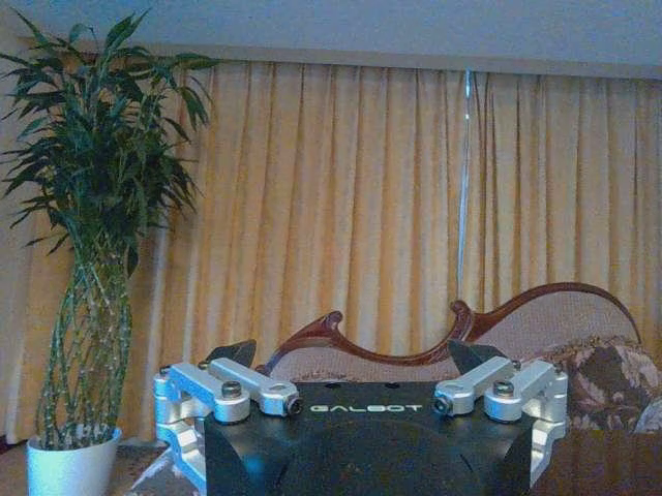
Question: Is the spot at (82, 479) less than 1 m away from where the picture was taken?
Options: No | Yes
Answer: No

Question: What's the distance to the spot at (216, 275) from the camera position?
Options: 3.8 m | 6.0 m | 2.4 m
Answer: 2.4 m

Question: Tell me the distance from the camera to the spot at (584, 134).
Options: 1.4 m | 2.4 m | 0.8 m | 4.2 m
Answer: 2.4 m

Question: Measured from the camera, is the spot at (111, 187) farther than the spot at (27, 233)?
Options: No | Yes
Answer: No

Question: I need the actual distance from the spot at (584, 134) to the spot at (27, 233), not the on-screen one.
Options: 2.3 m | 3.3 m
Answer: 3.3 m

Question: Which of the spot at (139, 60) or the spot at (575, 397) is the shorter distance from the camera?
Options: the spot at (575, 397) | the spot at (139, 60)
Answer: the spot at (575, 397)

Question: Estimate, in the real 3D scene, the distance from the spot at (82, 479) to the spot at (139, 60).
Options: 1.0 m | 2.1 m
Answer: 2.1 m

